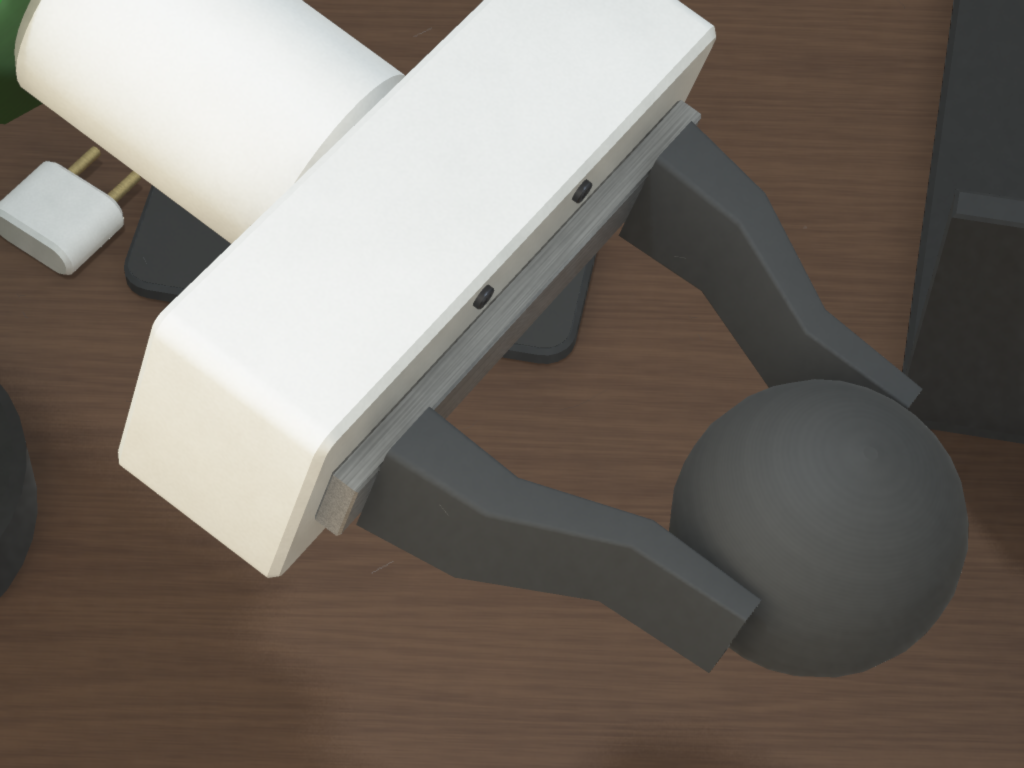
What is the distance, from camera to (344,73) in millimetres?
542

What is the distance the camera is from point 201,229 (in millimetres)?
998

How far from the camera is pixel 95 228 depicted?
0.991 metres

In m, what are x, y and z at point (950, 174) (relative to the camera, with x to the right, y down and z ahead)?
(0.156, -0.074, 1.009)

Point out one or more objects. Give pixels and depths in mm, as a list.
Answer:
- ball (826,524): 514 mm

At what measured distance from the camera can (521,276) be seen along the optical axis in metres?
0.546

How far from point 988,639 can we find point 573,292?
0.188 m

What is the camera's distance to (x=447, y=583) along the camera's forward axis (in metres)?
0.925

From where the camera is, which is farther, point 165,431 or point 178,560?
point 178,560

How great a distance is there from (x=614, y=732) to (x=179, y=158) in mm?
393

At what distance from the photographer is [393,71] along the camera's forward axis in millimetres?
551

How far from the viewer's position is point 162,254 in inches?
39.05

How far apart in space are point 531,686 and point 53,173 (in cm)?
25.9

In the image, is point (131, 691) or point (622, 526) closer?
point (622, 526)

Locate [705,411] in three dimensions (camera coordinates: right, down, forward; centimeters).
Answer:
(6.6, 0.9, 96.4)

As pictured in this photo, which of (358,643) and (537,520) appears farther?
(358,643)

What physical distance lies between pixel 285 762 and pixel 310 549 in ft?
0.257

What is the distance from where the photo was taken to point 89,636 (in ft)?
2.995
